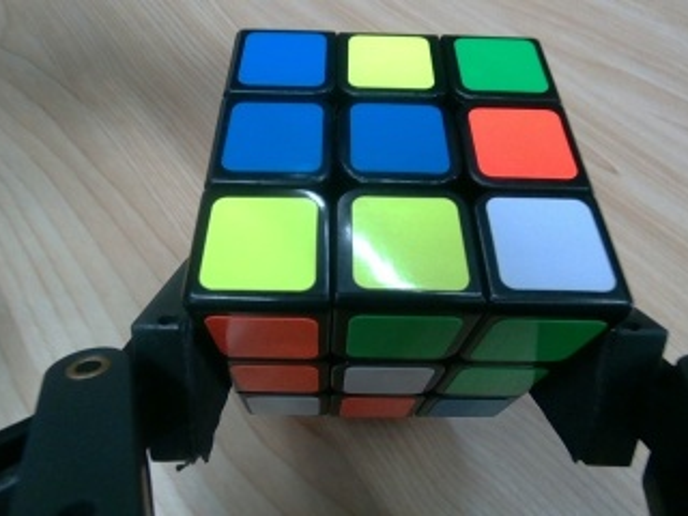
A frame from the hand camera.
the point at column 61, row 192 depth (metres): 0.160
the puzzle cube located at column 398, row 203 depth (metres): 0.059
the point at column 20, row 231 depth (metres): 0.149
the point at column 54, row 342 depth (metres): 0.129
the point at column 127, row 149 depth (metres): 0.174
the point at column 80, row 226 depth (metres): 0.152
